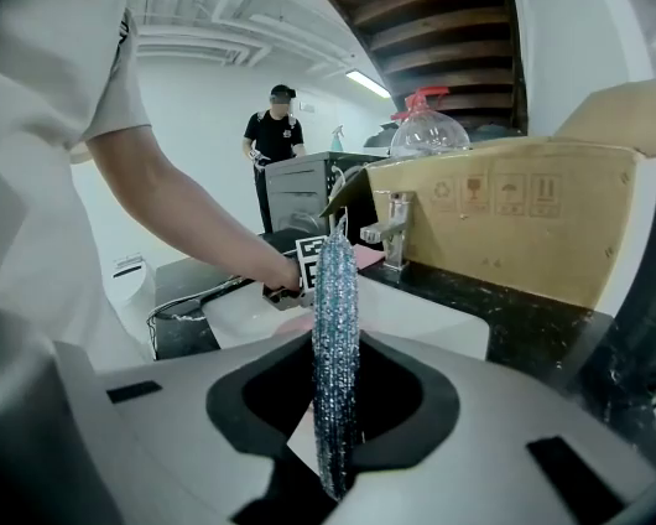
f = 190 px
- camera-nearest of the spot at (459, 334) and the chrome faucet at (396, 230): spot at (459, 334)
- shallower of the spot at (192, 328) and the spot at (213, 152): spot at (192, 328)
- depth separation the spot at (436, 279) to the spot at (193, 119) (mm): 1039
